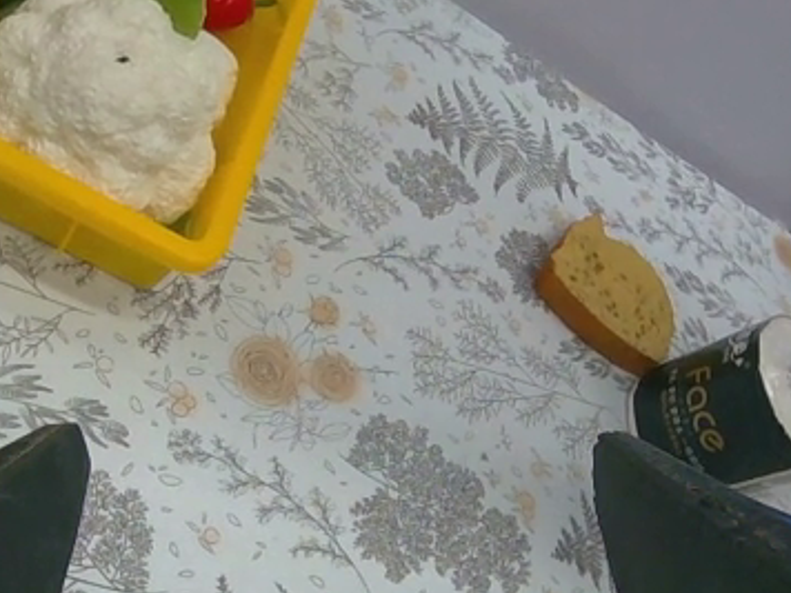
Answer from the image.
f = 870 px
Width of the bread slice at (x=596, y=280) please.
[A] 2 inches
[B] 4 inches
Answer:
B
